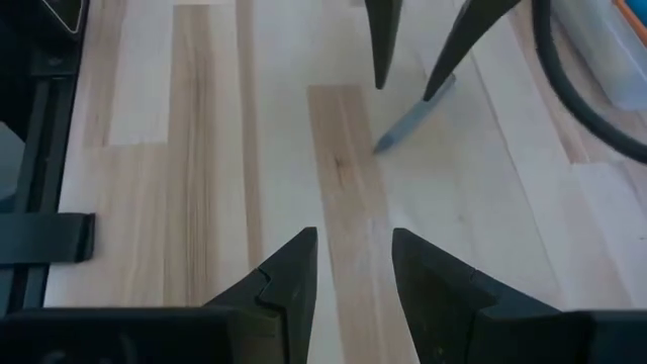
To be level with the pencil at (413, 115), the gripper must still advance 5.1 in.
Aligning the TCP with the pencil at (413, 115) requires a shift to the right.
